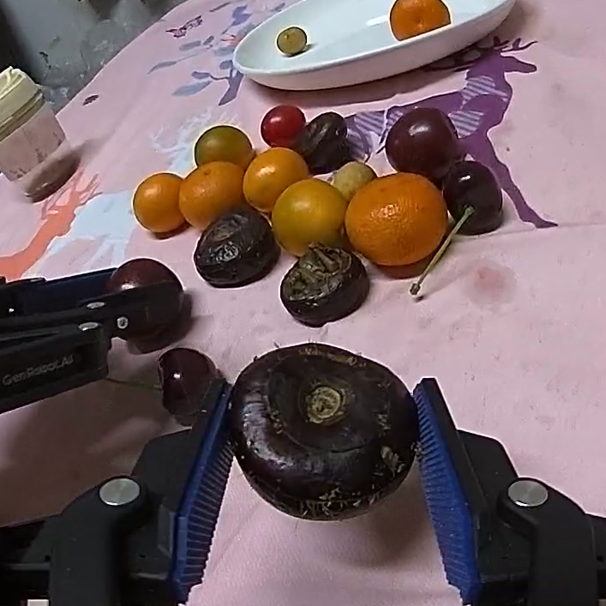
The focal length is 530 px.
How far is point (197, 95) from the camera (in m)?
0.494
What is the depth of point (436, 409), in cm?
10.6
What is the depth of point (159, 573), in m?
0.063
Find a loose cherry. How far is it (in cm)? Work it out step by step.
Pixel: (187, 380)
Edge pixels: (168, 412), (198, 351)
Size in the image = √((198 - 168)² + (412 - 351)²) = 68 px
Real size ≈ 2.8 cm
Distance from the camera = focal length × real size / size in the image = 530 × 2.8 / 68 = 21.8 cm
